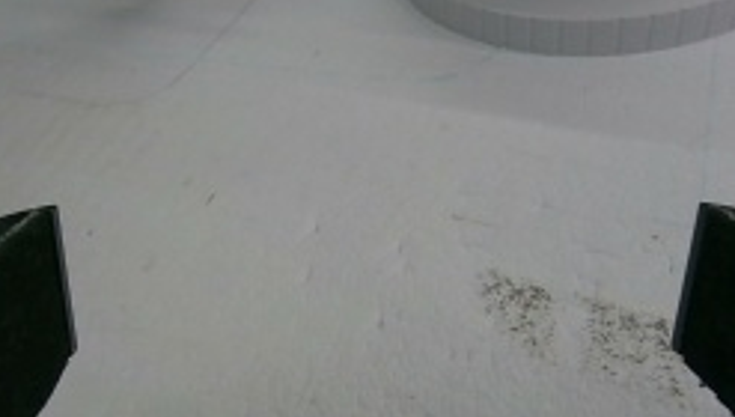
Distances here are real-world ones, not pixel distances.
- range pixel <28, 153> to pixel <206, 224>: 10 cm
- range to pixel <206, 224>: 21 cm
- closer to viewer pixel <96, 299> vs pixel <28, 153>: Pixel <96, 299>
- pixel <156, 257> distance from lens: 21 cm
